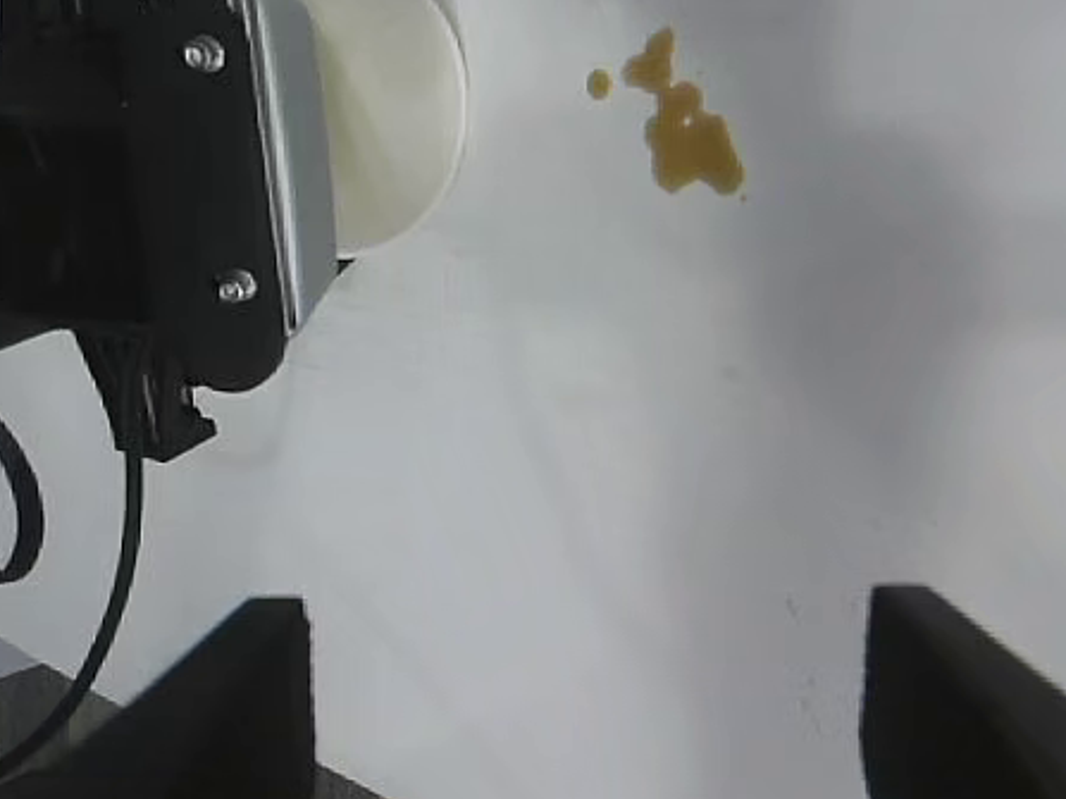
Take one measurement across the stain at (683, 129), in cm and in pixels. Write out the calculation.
Real size ≈ 4.3 cm
Endpoints: (651, 38), (701, 180)
Size in pixels = sqrt((701 - 651)^2 + (180 - 38)^2) = 151 px
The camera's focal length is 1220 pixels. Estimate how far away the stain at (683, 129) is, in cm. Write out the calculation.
Depth = focal length * real size / size in pixels = 1220 * 4.3 / 151 = 34.7 cm
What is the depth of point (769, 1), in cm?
32.5
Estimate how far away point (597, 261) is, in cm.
36.1
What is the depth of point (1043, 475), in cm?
29.5
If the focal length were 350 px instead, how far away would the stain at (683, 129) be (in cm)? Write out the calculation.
Depth = focal length * real size / size in pixels = 350 * 4.3 / 151 = 10.0 cm
